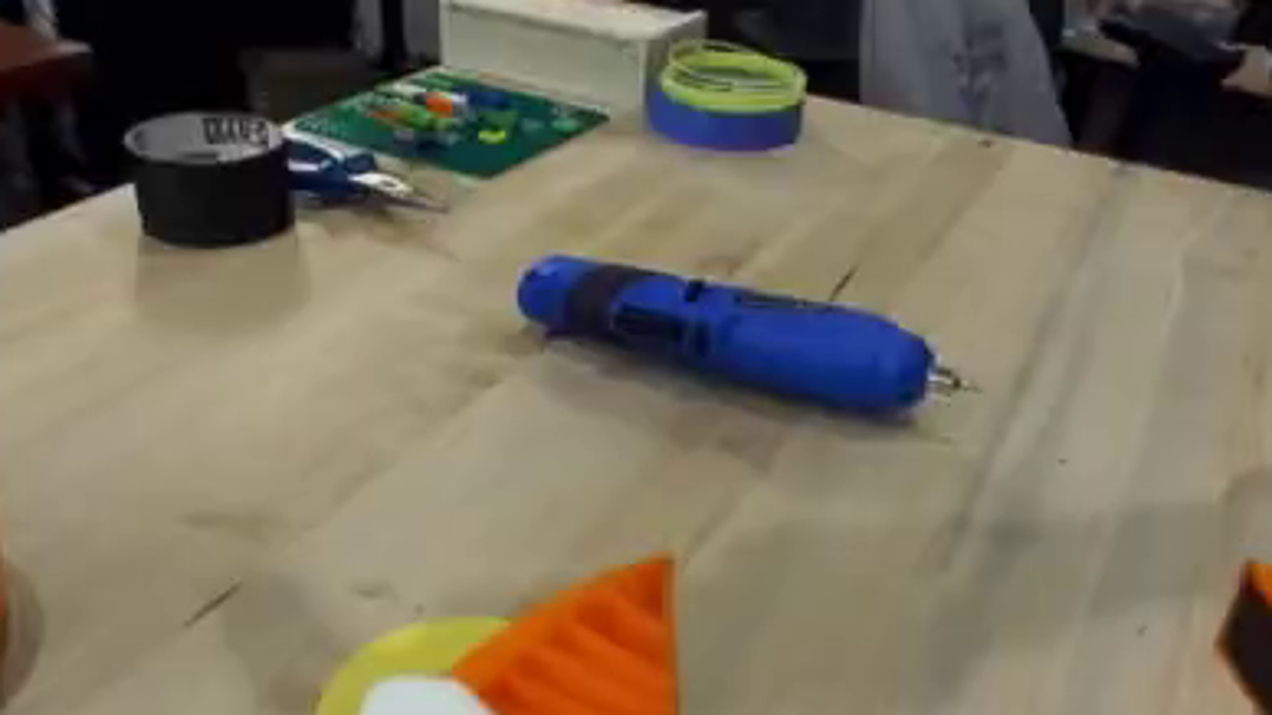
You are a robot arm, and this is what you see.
Prompt: Determine the physical width of the blue screwdriver. A rough figure will do.
Response: Something like 4 centimetres.

Prompt: Estimate the distance from the camera to the blue screwdriver. A rough figure will do.
Response: About 54 centimetres.

Prompt: how long is the blue screwdriver actually, not in the image
A rough figure will do.
Response: I make the blue screwdriver about 23 centimetres.

